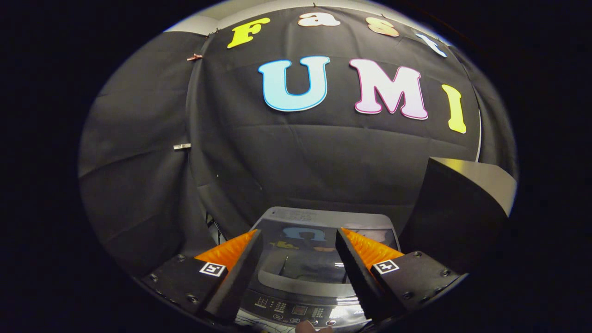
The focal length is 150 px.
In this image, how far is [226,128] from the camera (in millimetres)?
665

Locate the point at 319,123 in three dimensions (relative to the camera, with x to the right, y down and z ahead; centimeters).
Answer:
(7.7, -22.3, 56.8)

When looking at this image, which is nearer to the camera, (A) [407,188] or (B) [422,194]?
(B) [422,194]

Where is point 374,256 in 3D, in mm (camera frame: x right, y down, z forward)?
(56, 72, 87)

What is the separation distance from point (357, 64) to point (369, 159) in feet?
1.576

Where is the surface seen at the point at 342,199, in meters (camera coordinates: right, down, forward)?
(0.188, 0.135, 0.656)

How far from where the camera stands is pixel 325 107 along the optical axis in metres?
0.540

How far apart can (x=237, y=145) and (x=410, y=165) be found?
80.4 centimetres

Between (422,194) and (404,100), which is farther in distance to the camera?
(404,100)

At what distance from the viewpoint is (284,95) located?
555mm

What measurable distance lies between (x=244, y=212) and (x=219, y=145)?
48.0 centimetres

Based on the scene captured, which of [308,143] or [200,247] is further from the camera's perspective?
[200,247]

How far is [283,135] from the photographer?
61.7 centimetres

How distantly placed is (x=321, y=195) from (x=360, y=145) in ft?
0.998

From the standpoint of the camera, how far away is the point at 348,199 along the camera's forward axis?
649mm

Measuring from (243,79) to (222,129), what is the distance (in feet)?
1.023

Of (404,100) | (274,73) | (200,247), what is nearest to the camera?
(404,100)

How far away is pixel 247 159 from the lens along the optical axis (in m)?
0.695

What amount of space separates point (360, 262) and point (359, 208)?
62.8cm

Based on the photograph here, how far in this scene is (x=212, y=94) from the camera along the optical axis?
24.31 inches

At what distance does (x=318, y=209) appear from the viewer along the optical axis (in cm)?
70.3

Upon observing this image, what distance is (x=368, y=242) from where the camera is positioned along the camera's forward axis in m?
0.111

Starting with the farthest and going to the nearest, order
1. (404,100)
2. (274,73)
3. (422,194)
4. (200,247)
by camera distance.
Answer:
(200,247) → (274,73) → (404,100) → (422,194)
